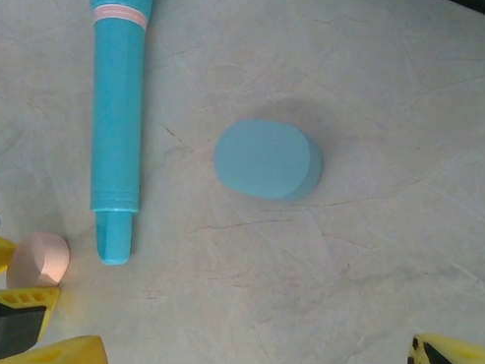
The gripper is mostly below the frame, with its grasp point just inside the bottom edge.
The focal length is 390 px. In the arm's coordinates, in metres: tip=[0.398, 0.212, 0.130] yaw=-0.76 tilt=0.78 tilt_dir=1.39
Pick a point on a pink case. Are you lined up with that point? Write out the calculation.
Pink case: pixel (43, 258)
Where the gripper would land, going straight down: (366, 314)
Gap right in the image: about -0.240 m
Gap up in the image: about 0.034 m
Image right, in the arm's axes = (cos(yaw), sin(yaw)) = (cos(-0.76), sin(-0.76)) = (0.725, -0.689)
Image up, in the arm's axes = (-sin(yaw), cos(yaw)) = (0.689, 0.725)
Move = gap right * image right + gap up * image up = -0.240 * (0.725, -0.689) + 0.034 * (0.689, 0.725) = (-0.151, 0.190) m
New position = tip + move = (0.398, 0.212) + (-0.151, 0.190) = (0.247, 0.402) m
Distance to move = sqrt((-0.151)^2 + 0.190^2) = 0.243 m
Lined up (within 0.02 m)? 0.243 >= 0.02, so no
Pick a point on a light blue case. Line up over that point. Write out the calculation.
Light blue case: pixel (268, 159)
Where the gripper would land, going straight down: (366, 314)
Gap right in the image: about -0.040 m
Gap up in the image: about 0.080 m
Image right, in the arm's axes = (cos(yaw), sin(yaw)) = (cos(-0.76), sin(-0.76)) = (0.725, -0.689)
Image up, in the arm's axes = (-sin(yaw), cos(yaw)) = (0.689, 0.725)
Move = gap right * image right + gap up * image up = -0.040 * (0.725, -0.689) + 0.080 * (0.689, 0.725) = (0.026, 0.086) m
New position = tip + move = (0.398, 0.212) + (0.026, 0.086) = (0.424, 0.298) m
Distance to move = sqrt(0.026^2 + 0.086^2) = 0.090 m
Already lined up (within 0.02 m)? 0.090 >= 0.02, so no
